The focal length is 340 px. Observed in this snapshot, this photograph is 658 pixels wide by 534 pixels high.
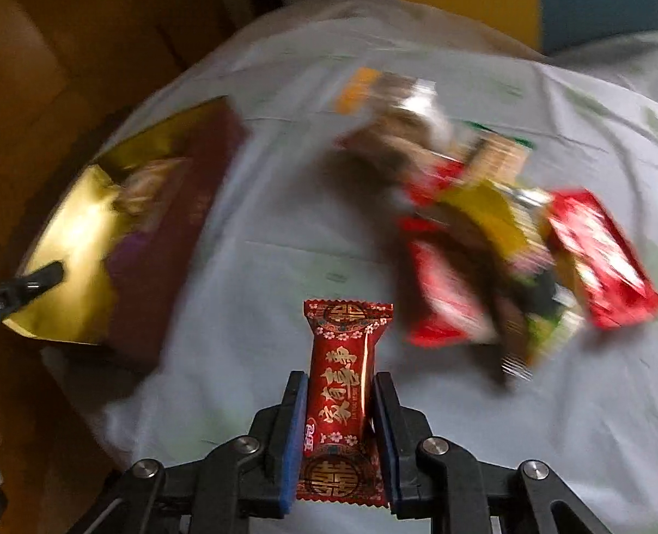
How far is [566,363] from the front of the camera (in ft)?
0.471

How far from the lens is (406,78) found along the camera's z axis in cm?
23.5

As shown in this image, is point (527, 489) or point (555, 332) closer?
point (527, 489)

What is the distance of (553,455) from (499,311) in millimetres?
84

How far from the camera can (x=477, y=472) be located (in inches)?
2.48

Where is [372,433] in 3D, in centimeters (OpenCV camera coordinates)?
(1.4, 5.4, 9.8)

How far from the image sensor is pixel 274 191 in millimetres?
274

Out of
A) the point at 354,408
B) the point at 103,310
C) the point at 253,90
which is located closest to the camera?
the point at 354,408

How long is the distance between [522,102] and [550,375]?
0.269 metres

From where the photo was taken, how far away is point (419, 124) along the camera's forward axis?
221 mm

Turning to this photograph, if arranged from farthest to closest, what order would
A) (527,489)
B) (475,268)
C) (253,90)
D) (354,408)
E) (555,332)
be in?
(253,90)
(475,268)
(555,332)
(354,408)
(527,489)

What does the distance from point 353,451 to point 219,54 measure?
86.1cm

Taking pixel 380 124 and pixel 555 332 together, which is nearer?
pixel 555 332

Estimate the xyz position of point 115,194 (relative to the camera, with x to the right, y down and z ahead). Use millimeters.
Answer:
(-310, -112, 407)

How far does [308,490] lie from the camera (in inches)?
3.49

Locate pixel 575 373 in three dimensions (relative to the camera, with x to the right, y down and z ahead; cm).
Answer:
(13.4, 5.5, 13.9)

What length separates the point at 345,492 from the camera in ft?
0.288

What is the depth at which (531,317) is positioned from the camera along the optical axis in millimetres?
140

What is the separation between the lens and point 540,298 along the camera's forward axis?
141 millimetres

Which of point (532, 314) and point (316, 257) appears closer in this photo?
point (532, 314)

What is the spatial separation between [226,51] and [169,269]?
700 millimetres

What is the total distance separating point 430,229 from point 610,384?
0.145 meters

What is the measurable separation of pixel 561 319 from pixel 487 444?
2.86 inches
